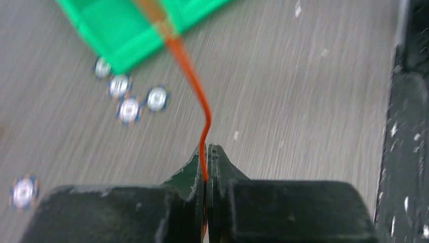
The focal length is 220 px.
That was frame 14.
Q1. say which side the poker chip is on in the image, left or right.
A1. Left.

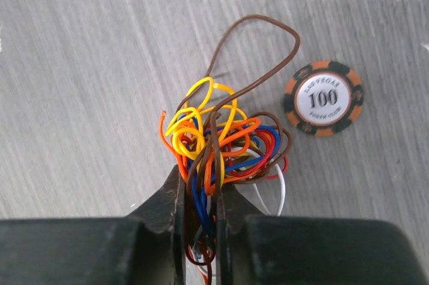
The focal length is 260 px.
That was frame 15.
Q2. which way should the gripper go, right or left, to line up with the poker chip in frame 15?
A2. Right.

